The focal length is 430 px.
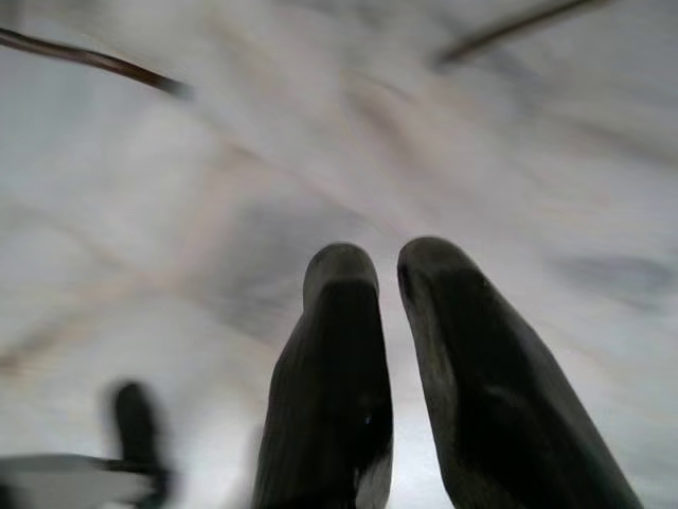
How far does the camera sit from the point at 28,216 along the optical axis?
0.710 metres

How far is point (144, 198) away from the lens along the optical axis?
2.311 ft

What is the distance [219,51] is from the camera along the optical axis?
0.753 metres

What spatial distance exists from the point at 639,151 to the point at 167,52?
2.756 feet

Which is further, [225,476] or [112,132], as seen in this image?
[112,132]

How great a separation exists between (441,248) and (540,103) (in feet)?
2.541

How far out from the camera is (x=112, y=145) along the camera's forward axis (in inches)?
28.31

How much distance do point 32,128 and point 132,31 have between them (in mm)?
242

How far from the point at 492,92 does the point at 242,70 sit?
437mm

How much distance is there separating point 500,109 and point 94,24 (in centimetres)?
72.9

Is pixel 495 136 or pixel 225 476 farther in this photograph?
pixel 495 136

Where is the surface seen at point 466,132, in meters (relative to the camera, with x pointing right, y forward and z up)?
(0.216, 0.721, 0.200)

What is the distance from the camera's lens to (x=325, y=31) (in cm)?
76.1

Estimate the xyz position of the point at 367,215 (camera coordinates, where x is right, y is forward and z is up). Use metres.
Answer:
(0.044, 0.668, 0.054)

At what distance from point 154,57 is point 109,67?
11.7cm

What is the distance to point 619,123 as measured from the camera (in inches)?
29.19

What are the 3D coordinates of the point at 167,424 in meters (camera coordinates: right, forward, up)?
(-0.257, 0.643, -0.262)

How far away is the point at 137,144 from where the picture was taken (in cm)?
71.8

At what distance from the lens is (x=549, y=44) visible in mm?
750

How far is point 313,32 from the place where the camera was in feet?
2.499
